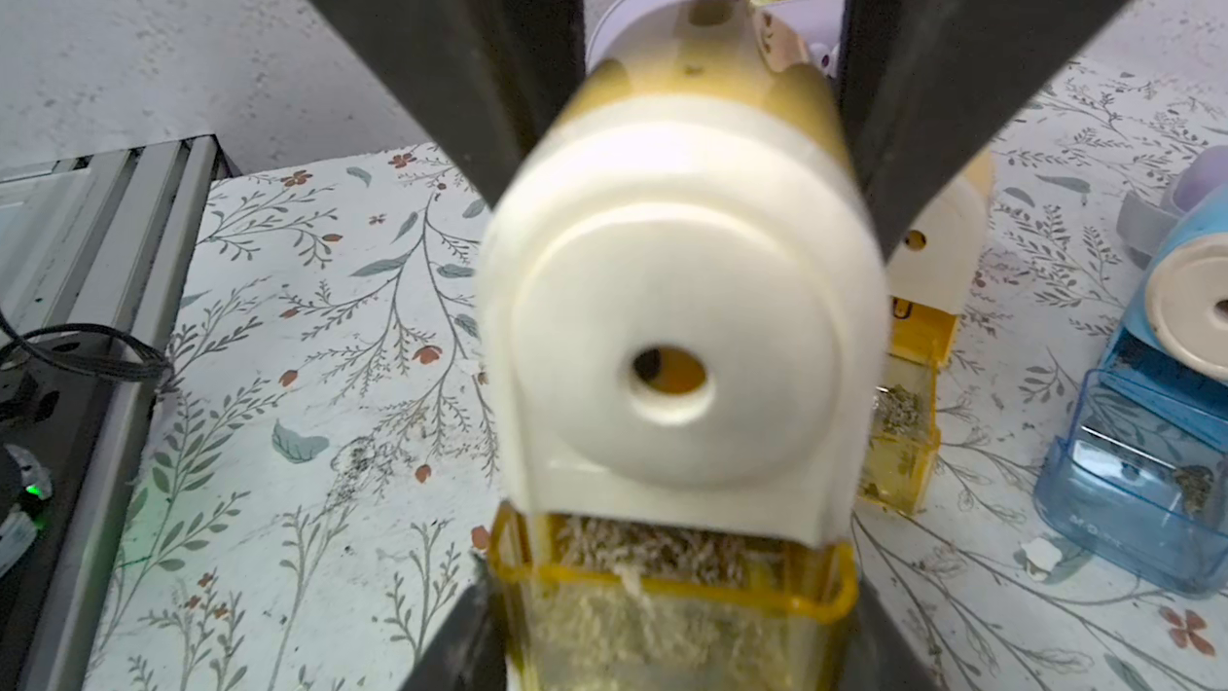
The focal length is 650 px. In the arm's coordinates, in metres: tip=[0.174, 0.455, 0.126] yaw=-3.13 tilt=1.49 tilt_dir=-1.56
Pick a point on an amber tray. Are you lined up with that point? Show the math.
Amber tray: pixel (673, 645)
Spot straight below the gripper: (672, 629)
Error right in the image ≈ 0.000 m
Error up in the image ≈ -0.004 m
Image right, in the arm's axes = (cos(yaw), sin(yaw)) = (cos(-3.13), sin(-3.13)) = (-1.000, -0.012)
Image up, in the arm's axes = (-sin(yaw), cos(yaw)) = (0.012, -1.000)
Move = error right × image right + error up × image up = 0.000 × (-1.000, -0.012) + (-0.004) × (0.012, -1.000) = (0.000, 0.004) m
New position = tip + move = (0.174, 0.455) + (0.000, 0.004) = (0.174, 0.459) m
Distance to move = √(0.000² + 0.004²) = 0.004 m
Lined up (within 0.02 m)? 0.004 < 0.02, so yes
